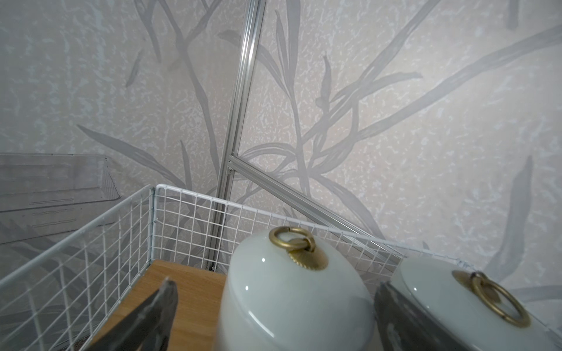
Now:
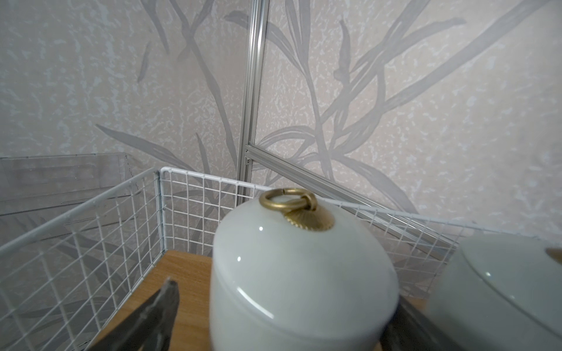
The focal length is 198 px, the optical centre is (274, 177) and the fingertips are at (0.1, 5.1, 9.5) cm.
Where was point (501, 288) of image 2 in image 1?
[422, 300]
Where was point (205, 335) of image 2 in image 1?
[191, 339]
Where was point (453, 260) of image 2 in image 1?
[395, 276]
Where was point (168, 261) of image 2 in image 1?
[155, 271]
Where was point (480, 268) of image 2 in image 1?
[410, 285]
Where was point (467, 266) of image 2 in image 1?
[402, 283]
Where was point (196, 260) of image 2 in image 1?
[182, 270]
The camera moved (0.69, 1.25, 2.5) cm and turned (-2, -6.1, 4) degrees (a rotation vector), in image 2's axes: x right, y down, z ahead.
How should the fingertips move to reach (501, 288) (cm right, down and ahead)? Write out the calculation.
In image 1: (422, 300)
Lens distortion: small
With the camera's turn undone = (422, 300) rotated by (2, 6.1, -4) degrees = (463, 290)
Disparity in x = 463 - 501 = -38 px
Pixels from centre = 463 - 274 = 189 px
Depth = (focal length · move right - pixels from centre · move ahead) / disparity = (198 · 0.69 - 189 · 2.5) / (-38) = (136.62 - 472.5) / (-38) = -335.88 / (-38) = 8.8 cm
Right of the camera ≈ 10.2 cm
Down from the camera ≈ 4.6 cm
Offset = (right, down, depth) - fingertips = (10.2, 4.6, 8.8) - (0.1, 5.1, 9.5) = (10.1, -0.5, -0.7) cm
Would the fingertips close on that exact spot? no
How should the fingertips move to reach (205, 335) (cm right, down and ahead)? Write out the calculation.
In image 1: (191, 339)
Lens distortion: small
With the camera's turn undone = (191, 339) rotated by (2, 6.1, -4) degrees = (227, 327)
Disparity in x = 227 - 205 = 22 px
Pixels from centre = 227 - 274 = -47 px
Depth = (focal length · move right - pixels from centre · move ahead) / disparity = (198 · 0.69 - (-47) · 2.5) / 22 = (136.62 - (-117.5)) / 22 = 254.12 / 22 = 11.6 cm
Right of the camera ≈ -4.1 cm
Down from the camera ≈ 8.7 cm
Offset = (right, down, depth) - fingertips = (-4.1, 8.7, 11.6) - (0.1, 5.1, 9.5) = (-4.2, 3.6, 2.1) cm
Would the fingertips close on that exact spot? no
